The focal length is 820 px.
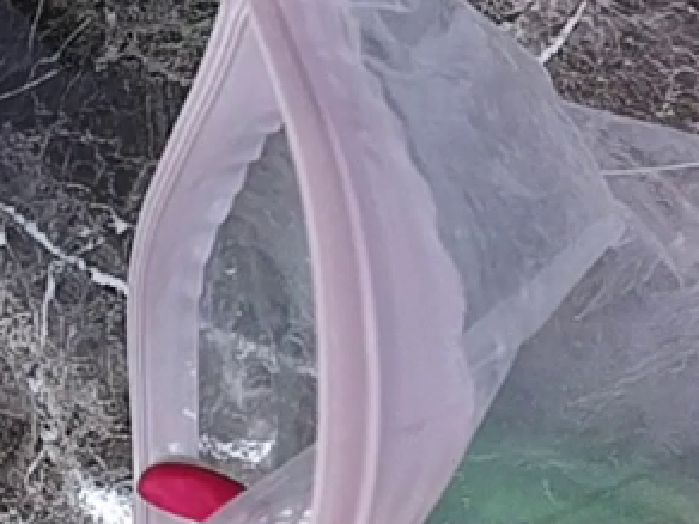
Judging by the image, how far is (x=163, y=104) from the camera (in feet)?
1.22

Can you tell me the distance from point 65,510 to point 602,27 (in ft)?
0.98

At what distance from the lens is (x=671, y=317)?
24.7 centimetres

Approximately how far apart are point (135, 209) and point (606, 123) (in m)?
0.20

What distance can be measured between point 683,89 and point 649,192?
5.2cm

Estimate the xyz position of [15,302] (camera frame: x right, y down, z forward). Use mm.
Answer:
(-156, 20, 364)

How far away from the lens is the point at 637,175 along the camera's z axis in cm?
28.4

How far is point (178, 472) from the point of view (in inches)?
6.95

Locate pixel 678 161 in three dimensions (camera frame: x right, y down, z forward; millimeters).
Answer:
(121, -35, 284)

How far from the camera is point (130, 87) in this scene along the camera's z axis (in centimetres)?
38.2

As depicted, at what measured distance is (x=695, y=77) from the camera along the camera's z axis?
0.970 feet

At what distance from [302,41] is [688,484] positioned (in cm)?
19.1

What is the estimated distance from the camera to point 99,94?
0.39 meters

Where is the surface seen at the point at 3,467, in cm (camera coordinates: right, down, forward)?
(-15.3, 9.5, 33.8)

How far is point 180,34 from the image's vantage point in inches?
15.04

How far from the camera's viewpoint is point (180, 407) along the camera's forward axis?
6.92 inches
